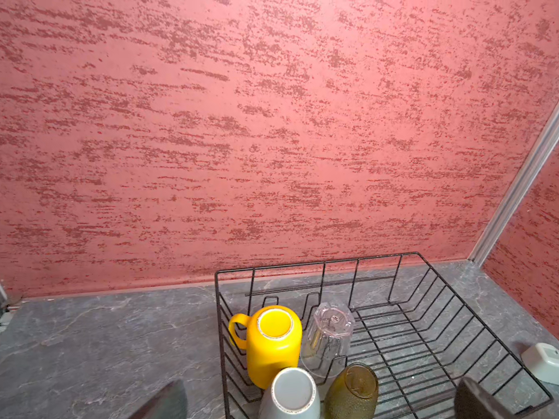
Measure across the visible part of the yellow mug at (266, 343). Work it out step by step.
Real span ≈ 8.2 cm
Opposite edges: (246, 353), (302, 328)
Apparent span = √((302 − 246)² + (353 − 328)²) = 61 px
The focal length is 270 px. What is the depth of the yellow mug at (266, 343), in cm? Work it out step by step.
Distance = focal length × real span ÷ apparent span = 270 × 8.2 ÷ 61 = 36.3 cm
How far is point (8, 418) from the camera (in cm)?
34.7
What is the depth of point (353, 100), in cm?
49.6
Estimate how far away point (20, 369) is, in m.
0.39
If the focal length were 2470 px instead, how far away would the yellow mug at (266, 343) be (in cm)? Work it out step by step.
Distance = focal length × real span ÷ apparent span = 2470 × 8.2 ÷ 61 = 332.0 cm
